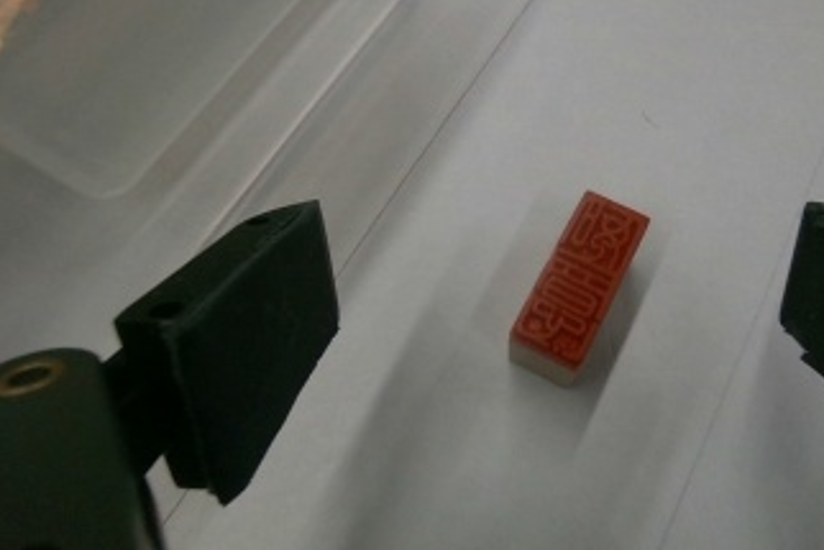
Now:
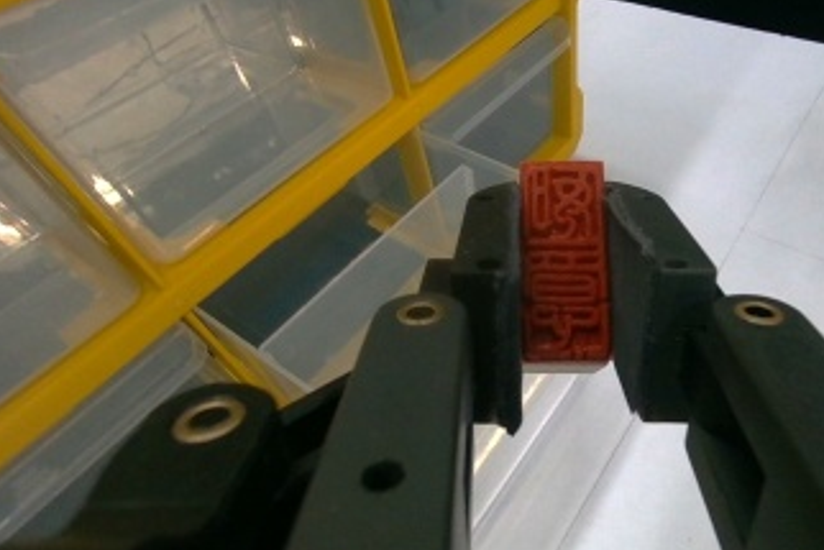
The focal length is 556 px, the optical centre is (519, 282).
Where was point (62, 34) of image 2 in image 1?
out of view
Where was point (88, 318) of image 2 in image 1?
out of view
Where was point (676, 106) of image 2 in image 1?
out of view
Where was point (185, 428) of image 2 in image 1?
on the gripper
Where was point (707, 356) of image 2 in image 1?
on the gripper
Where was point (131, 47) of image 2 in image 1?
out of view
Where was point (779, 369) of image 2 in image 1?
on the gripper
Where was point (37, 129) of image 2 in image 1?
out of view
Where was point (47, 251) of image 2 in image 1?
out of view
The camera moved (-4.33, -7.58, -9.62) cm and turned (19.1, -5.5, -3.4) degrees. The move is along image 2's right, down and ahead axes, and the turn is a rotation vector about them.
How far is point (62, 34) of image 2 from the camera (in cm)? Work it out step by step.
In image 1: out of view, so can't triangulate
Depth by eye ≈ 13.6 cm
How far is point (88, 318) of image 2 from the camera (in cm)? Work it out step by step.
In image 1: out of view, so can't triangulate
Depth by eye ≈ 16.3 cm
